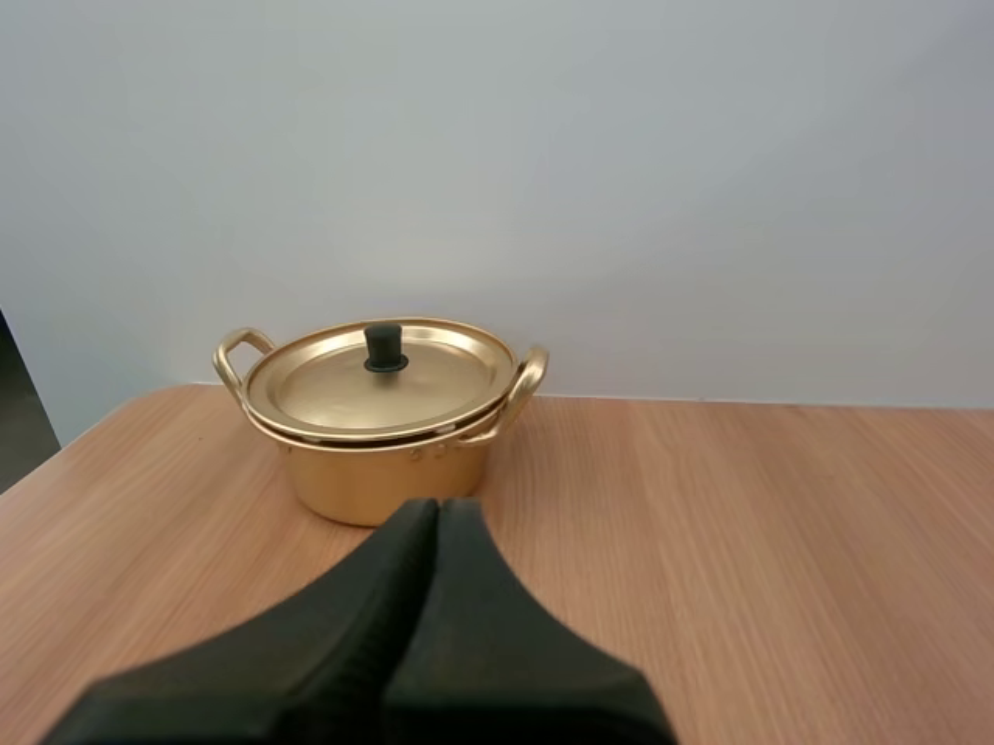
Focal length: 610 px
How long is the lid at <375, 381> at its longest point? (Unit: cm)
My estimate is 16.1 centimetres.
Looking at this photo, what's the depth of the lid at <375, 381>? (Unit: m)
Around 0.362 metres.
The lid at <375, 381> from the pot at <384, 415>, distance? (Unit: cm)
3.8 centimetres
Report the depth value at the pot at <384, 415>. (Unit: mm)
331 millimetres from the camera.
